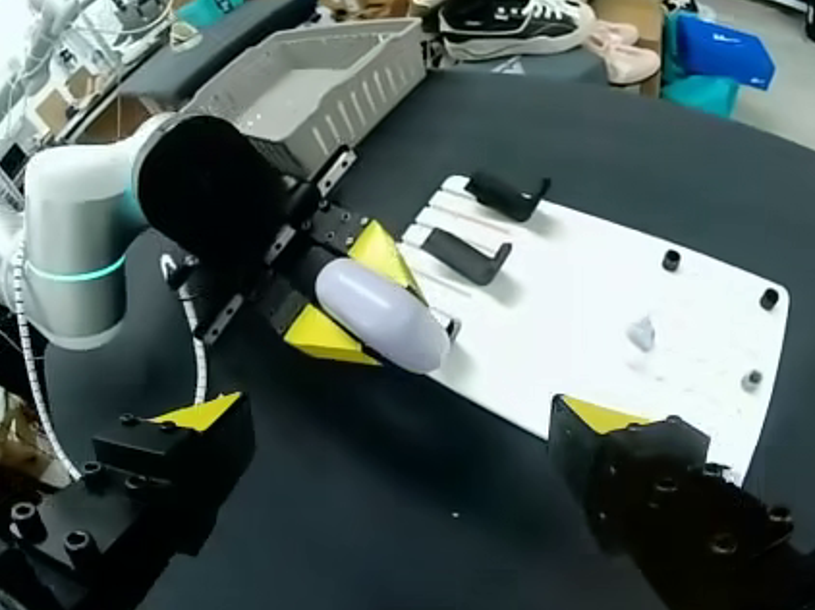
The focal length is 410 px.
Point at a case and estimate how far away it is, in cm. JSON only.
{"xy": [377, 313], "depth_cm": 13.5}
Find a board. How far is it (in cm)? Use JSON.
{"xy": [609, 290], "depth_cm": 24.4}
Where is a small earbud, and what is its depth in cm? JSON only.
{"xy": [644, 336], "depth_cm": 18.9}
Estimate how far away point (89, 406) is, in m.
0.36
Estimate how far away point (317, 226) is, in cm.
20.1
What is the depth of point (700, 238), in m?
0.24
